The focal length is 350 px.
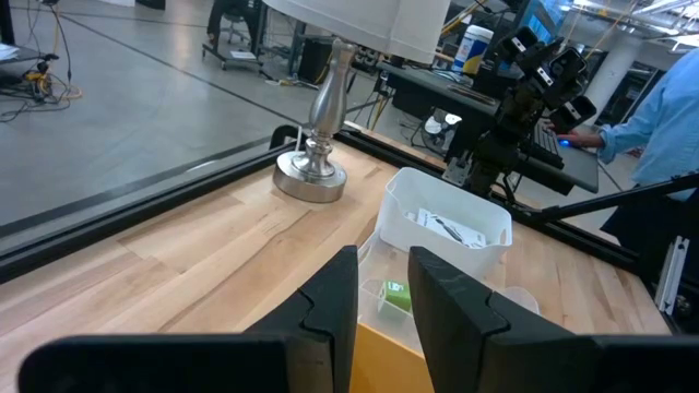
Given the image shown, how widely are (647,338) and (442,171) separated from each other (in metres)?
0.824

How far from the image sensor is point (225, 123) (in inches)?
109.34

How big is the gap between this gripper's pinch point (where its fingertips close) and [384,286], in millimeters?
325

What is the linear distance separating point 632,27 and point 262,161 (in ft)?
16.778

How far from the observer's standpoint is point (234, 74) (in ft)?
12.562

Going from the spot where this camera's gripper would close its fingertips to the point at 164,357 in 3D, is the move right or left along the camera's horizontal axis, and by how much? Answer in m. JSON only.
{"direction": "left", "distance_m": 0.029}

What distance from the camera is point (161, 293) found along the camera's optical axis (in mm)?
346

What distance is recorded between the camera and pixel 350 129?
86.5cm

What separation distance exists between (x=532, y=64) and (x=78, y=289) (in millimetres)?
665

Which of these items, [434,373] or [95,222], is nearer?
[434,373]

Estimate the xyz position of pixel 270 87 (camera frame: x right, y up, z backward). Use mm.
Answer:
(-875, 1194, -3759)

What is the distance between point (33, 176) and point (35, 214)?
1.036 ft

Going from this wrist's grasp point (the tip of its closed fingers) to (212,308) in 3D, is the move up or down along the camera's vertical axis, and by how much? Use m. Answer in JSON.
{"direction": "down", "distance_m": 0.088}

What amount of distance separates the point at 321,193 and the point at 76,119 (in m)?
2.487

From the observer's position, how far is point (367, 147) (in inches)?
31.72

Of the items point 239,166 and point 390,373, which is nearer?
point 390,373

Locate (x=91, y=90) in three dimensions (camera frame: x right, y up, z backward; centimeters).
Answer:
(-198.1, 83.4, -265.1)

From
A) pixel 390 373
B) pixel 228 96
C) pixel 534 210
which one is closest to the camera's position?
pixel 390 373

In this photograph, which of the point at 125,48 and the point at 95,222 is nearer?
the point at 95,222

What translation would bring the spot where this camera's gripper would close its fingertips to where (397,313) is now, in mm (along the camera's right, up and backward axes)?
(40, -109, -287)

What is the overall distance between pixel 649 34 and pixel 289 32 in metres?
4.130

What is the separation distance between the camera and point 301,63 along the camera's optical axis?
408.6 cm

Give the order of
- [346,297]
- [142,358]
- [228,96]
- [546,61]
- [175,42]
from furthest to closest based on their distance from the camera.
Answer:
1. [175,42]
2. [228,96]
3. [546,61]
4. [346,297]
5. [142,358]

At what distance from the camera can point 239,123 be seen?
111.88 inches

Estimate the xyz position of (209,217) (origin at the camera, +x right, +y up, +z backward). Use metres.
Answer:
(-0.185, -0.023, -0.455)

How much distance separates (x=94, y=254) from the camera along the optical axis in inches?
14.35

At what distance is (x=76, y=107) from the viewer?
7.829ft
